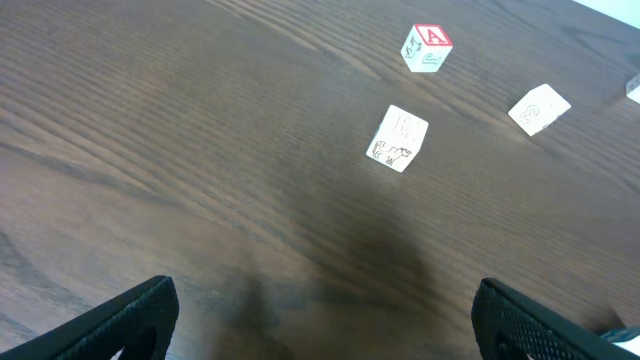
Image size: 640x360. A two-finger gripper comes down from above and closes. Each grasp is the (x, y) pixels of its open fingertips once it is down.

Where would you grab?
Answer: [[393, 37], [446, 78]]

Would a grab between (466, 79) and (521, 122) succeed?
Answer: No

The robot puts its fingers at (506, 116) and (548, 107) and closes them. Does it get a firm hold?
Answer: Yes

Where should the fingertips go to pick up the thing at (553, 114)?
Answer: [[501, 96], [559, 138]]

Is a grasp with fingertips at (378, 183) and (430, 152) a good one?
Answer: No

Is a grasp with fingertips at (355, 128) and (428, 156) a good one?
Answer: Yes

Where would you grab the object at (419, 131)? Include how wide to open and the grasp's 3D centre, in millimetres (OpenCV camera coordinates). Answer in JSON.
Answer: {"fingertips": [[359, 131], [422, 162]], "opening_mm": 52, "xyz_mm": [51, -25, 242]}

